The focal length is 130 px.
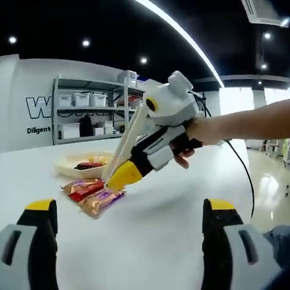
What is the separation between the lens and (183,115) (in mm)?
184

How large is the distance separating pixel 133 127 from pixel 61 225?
18.0 cm

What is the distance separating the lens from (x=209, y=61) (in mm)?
2475

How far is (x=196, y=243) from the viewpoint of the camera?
0.354 ft

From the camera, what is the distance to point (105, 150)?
683 millimetres

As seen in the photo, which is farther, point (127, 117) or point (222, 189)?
point (127, 117)

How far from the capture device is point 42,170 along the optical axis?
319 mm

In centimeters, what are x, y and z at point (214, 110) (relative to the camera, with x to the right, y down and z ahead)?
(289.8, -138.6, 461.3)

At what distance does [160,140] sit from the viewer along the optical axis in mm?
181

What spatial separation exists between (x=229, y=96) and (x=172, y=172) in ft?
17.216

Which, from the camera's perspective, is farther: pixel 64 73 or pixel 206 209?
pixel 64 73

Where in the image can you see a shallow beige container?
(68, 164)

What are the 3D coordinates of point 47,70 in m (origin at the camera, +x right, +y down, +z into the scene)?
(-2.015, -1.633, 1.790)

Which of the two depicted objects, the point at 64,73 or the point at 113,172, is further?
the point at 64,73

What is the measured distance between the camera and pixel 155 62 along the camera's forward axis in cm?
347.4

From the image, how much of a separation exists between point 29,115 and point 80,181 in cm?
261.1

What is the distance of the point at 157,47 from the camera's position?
8.604 feet

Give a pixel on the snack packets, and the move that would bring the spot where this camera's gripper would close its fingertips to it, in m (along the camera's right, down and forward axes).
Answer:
(92, 194), offset (-0.070, 0.034, 0.066)

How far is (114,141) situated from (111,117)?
86.35 inches
